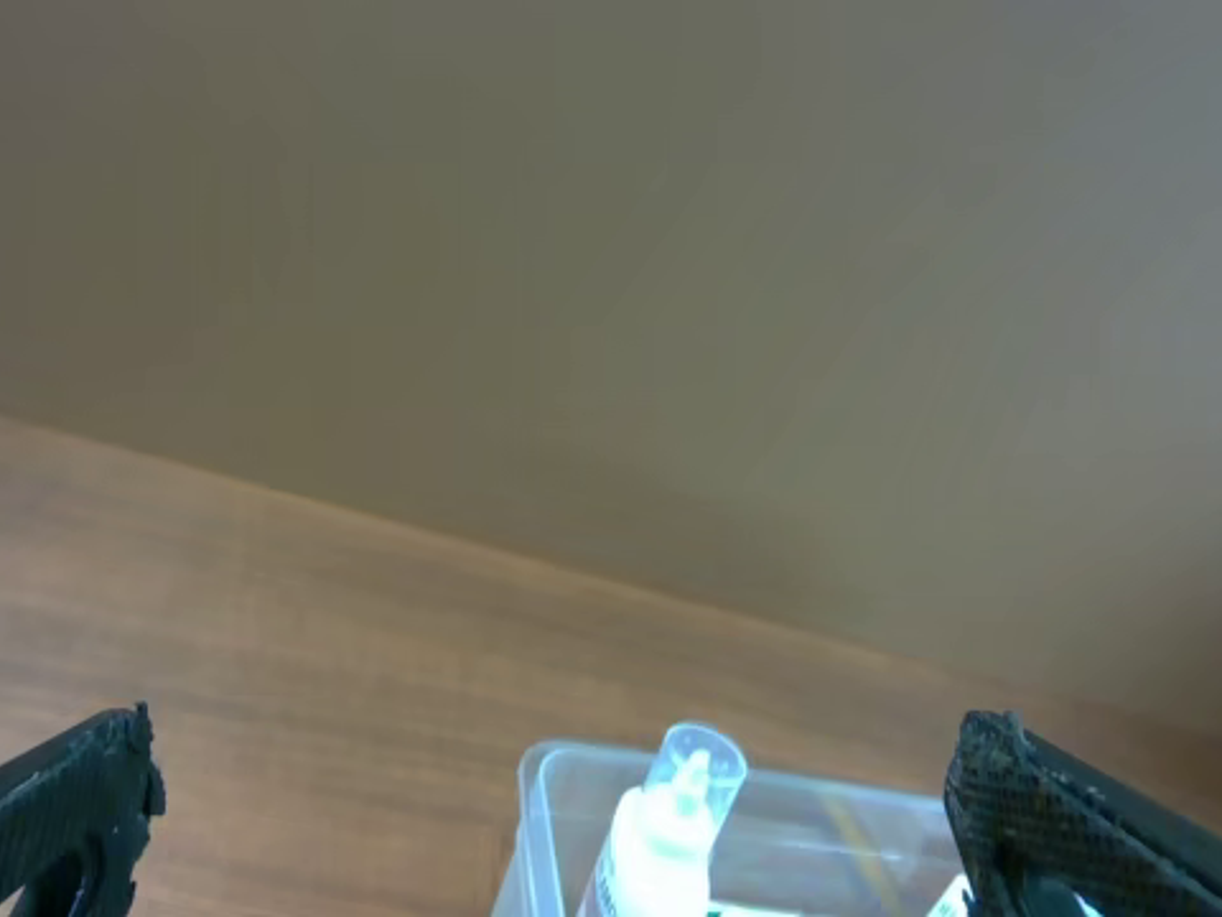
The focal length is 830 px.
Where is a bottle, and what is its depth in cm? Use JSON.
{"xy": [647, 874], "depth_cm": 27.3}
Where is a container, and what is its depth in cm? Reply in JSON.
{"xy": [836, 849], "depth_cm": 37.8}
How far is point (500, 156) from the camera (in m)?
0.55
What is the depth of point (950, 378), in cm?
62.6
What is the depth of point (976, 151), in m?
0.56
